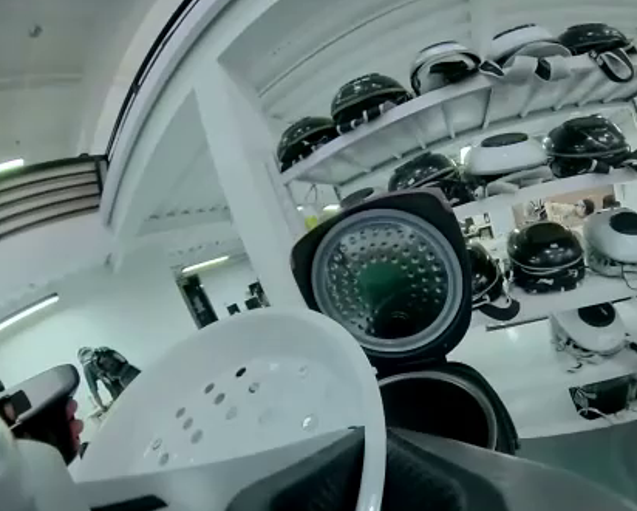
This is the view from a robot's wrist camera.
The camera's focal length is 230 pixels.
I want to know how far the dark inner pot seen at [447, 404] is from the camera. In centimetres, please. 25.7 centimetres
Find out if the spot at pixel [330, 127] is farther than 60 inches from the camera no
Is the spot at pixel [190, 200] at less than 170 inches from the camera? yes
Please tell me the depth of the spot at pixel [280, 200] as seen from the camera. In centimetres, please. 118.5 centimetres
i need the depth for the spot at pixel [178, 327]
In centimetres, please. 402.0 centimetres
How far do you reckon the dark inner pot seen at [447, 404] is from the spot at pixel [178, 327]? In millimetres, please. 4788 millimetres
